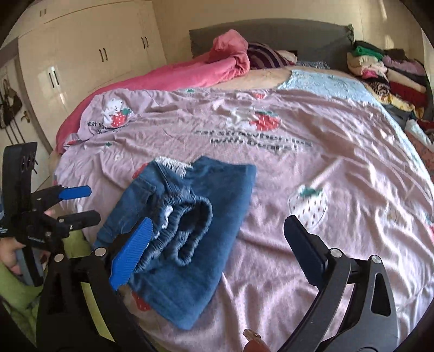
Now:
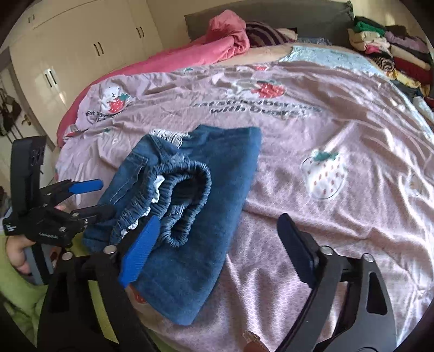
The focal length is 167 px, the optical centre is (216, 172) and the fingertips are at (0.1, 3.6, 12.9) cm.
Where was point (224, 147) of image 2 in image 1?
[223, 182]
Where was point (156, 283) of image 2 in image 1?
[162, 293]
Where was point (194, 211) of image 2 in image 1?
[198, 237]
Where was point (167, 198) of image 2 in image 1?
[174, 225]
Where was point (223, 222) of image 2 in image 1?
[221, 246]
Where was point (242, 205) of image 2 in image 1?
[236, 233]
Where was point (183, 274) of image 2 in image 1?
[186, 287]
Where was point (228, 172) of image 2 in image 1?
[226, 206]
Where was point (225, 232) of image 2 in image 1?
[221, 255]
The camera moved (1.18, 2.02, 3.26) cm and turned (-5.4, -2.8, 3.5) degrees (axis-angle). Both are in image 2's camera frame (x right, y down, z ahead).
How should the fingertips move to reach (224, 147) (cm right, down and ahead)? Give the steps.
Match in image 1: (223, 182)
Lens distortion: small
Without the rotation = (223, 182) rotated by (5.4, 2.8, -3.5) degrees = (231, 166)
Shift in y = 166 - 147 = 19 px
Pixels from centre = 166 - 172 = -6 px
Depth = (focal length * move down - pixels from centre * move ahead) / shift = (167 * 2.02 - (-6) * 3.26) / 19 = (337.34 - (-19.56)) / 19 = 356.9 / 19 = 18.8 cm
Right of the camera = (x - centre x) * depth / focal length = (224 - 216) * 18.8 / 167 = 0.9 cm
Down from the camera = (y - centre y) * depth / focal length = (147 - 172) * 18.8 / 167 = -2.8 cm
From the fingertips = (right, down, depth) - fingertips = (0.9, -2.8, 18.8) - (0.1, 3.6, 12.9) = (0.8, -6.4, 5.9) cm
Is that point where the fingertips would close? no
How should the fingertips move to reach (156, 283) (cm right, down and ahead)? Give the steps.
Match in image 1: (162, 293)
Lens distortion: large, but it mostly cancels out here
Without the rotation = (162, 293) rotated by (5.4, 2.8, -3.5) degrees = (180, 272)
Shift in x = 180 - 156 = 24 px
Pixels from centre = 180 - 216 = -36 px
Depth = (focal length * move right - pixels from centre * move ahead) / shift = (167 * 1.18 - (-36) * 3.26) / 24 = (197.06 - (-117.36)) / 24 = 314.42 / 24 = 13.1 cm
Right of the camera ~ -5.9 cm
Down from the camera ~ 10.9 cm
From the fingertips = (right, down, depth) - fingertips = (-5.9, 10.9, 13.1) - (0.1, 3.6, 12.9) = (-6.0, 7.3, 0.2) cm
Is that point where the fingertips would close? no
